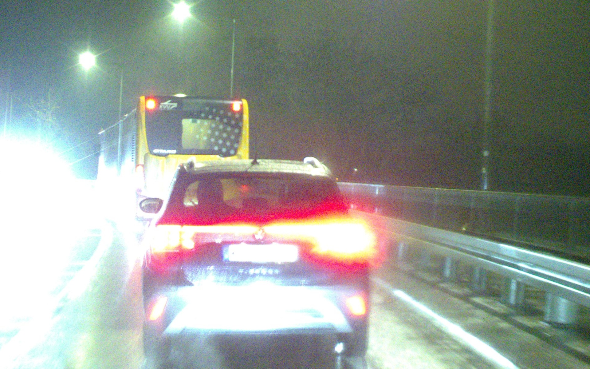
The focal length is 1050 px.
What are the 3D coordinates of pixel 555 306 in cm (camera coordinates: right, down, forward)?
(230, 109, 924)

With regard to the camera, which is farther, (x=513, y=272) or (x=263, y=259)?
(x=513, y=272)

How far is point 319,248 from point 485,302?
4.74m

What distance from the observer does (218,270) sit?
22.9 feet

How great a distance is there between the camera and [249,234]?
23.2ft

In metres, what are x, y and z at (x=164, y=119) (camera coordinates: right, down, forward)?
(-2.74, -1.30, 22.43)

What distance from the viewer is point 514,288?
10.4 metres

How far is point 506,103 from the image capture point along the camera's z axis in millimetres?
21452

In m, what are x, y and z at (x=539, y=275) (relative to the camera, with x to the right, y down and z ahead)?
(2.18, 0.83, 9.33)

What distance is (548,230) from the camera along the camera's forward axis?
691 inches

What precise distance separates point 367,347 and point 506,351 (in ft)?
5.93

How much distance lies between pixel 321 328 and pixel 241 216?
36.1 inches

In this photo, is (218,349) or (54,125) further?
(54,125)

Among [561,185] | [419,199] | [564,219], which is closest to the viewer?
[564,219]

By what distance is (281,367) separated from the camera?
720 centimetres

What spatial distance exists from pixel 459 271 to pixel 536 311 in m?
2.72

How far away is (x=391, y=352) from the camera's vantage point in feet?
23.2

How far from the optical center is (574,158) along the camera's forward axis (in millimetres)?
57915

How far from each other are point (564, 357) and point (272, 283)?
8.17 ft

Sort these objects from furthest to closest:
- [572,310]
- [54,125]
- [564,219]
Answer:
[54,125], [564,219], [572,310]

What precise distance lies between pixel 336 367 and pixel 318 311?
1.42 ft

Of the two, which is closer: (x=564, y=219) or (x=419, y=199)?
(x=564, y=219)

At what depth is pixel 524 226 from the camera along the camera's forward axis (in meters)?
18.8
